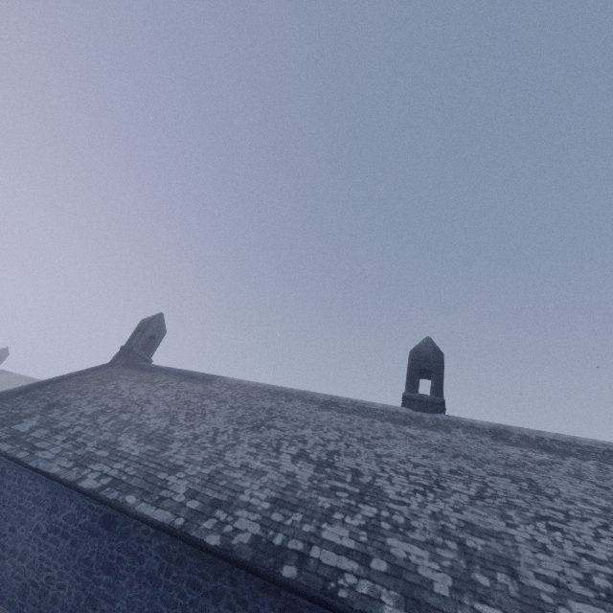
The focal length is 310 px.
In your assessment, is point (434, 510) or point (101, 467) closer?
point (434, 510)

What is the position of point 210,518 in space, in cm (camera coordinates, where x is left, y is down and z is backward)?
(250, 551, -796)

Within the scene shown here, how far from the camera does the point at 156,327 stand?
22609 mm

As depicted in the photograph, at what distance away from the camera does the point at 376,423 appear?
43.0 feet

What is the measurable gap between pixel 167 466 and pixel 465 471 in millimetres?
9717

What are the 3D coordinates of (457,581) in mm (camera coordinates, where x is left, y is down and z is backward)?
(-3111, 5678, -6320)

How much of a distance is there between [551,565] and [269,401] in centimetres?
1111

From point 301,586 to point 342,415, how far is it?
25.8 feet

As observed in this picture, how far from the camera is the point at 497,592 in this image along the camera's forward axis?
612 cm

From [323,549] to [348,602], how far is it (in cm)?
123

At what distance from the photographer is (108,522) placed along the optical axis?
27.7ft

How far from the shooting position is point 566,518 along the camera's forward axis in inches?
314

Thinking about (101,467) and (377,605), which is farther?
(101,467)

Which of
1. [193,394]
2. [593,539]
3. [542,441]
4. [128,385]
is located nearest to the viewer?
[593,539]

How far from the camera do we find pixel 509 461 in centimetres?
1053

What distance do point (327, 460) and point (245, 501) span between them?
3.05 m

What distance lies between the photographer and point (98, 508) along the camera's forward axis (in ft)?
28.8

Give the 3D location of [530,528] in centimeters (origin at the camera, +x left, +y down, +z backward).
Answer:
(-561, 556, -769)

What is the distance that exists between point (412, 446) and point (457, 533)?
384 cm

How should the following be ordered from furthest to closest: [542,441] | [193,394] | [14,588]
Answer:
[193,394] → [542,441] → [14,588]

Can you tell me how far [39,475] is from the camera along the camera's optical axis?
1014 centimetres

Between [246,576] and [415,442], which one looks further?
[415,442]

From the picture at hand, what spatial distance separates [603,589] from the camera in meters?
6.16
